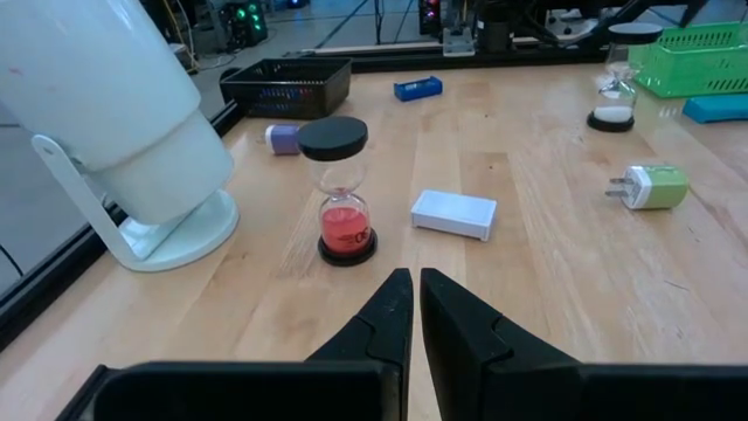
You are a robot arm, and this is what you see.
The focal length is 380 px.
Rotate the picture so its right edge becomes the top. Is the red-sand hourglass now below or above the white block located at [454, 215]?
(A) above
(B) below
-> B
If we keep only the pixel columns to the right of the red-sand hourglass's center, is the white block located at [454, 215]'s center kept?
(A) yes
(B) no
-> A
